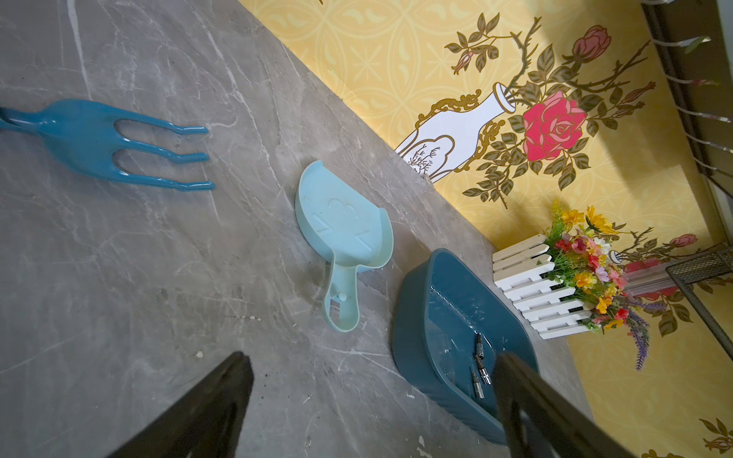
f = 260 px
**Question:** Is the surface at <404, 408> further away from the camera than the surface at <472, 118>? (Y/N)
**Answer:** N

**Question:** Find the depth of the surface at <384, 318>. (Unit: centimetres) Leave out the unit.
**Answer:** 31.4

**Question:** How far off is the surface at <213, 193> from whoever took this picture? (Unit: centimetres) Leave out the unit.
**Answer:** 24.0

